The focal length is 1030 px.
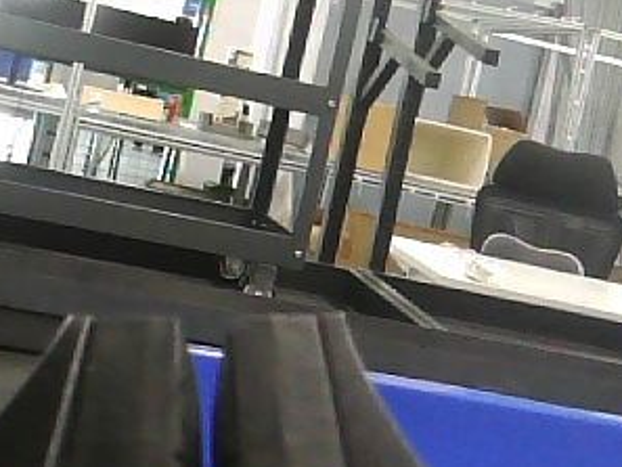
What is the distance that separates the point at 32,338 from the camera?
1091 millimetres

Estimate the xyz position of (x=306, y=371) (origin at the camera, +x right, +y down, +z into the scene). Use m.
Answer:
(0.000, 0.012, 0.098)

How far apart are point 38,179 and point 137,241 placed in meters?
0.255

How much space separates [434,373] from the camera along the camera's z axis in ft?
3.987

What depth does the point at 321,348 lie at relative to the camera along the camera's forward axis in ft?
0.334

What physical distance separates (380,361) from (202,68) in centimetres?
82.2

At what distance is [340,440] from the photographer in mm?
90

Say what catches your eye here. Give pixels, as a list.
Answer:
- office chair (551,202)

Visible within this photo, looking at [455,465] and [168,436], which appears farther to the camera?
[455,465]

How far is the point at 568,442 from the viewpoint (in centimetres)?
70.1

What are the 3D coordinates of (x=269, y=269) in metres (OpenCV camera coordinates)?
(-0.078, 0.066, 1.980)

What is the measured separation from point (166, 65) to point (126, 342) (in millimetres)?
1770

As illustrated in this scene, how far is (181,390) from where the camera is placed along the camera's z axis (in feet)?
0.307

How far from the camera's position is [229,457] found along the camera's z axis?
0.293ft

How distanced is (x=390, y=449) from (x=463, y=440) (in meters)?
0.603

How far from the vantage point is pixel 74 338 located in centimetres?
10.1
